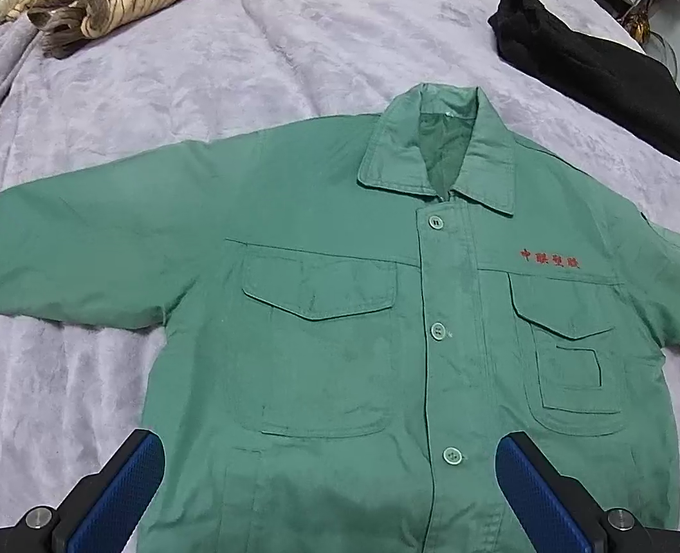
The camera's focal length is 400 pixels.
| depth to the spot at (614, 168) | 0.452 m. |
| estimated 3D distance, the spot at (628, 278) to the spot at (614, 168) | 0.183 m. |
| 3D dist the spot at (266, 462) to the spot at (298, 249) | 0.185 m. |
